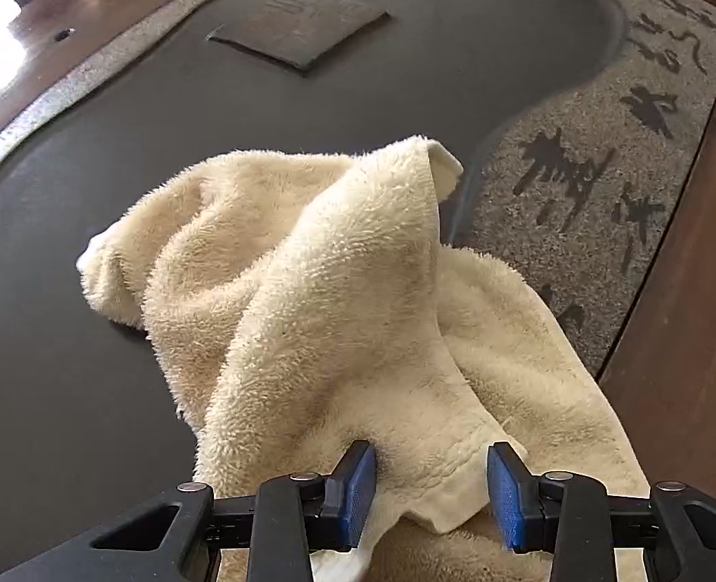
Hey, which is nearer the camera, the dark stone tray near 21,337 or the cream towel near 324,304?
cream towel

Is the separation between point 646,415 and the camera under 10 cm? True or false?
False.

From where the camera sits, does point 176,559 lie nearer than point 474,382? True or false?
True.

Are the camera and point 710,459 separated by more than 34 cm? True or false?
False.

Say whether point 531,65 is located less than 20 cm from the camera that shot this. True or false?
False.

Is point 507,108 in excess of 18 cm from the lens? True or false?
True.

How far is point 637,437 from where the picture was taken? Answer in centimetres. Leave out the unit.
17.8

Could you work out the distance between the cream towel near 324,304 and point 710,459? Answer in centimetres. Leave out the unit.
17.3

